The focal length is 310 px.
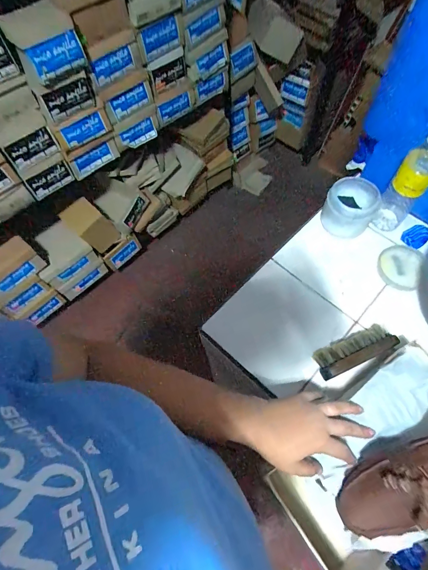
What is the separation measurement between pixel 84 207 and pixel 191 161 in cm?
50.3

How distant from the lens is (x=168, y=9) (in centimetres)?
95.6

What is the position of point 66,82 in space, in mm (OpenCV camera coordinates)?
(-366, -507, 829)

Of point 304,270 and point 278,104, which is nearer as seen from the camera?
point 304,270

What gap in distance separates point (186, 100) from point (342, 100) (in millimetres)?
1015

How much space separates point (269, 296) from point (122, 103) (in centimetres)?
82.1

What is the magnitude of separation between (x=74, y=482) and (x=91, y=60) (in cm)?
97.7

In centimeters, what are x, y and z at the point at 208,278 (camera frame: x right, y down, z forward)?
(-2.4, -3.7, 194.1)

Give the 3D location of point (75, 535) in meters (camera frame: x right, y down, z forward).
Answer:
(-0.066, 0.120, 0.151)

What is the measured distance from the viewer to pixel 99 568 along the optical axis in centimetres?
14.9

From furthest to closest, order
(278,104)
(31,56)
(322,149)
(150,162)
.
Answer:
(322,149)
(278,104)
(150,162)
(31,56)

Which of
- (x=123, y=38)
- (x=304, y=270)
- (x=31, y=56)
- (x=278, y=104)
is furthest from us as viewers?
(x=278, y=104)

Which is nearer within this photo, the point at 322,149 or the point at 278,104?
the point at 278,104

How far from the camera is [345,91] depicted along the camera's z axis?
165.0cm

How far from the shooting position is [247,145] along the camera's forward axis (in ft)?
5.805

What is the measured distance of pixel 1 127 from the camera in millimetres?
851

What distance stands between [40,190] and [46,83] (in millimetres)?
308

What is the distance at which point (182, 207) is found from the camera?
1547mm

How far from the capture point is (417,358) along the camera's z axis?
432 mm

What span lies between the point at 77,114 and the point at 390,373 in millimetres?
994

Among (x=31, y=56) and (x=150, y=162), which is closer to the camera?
(x=31, y=56)

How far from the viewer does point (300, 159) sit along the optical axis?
196.9 centimetres

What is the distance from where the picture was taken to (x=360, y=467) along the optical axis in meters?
0.373
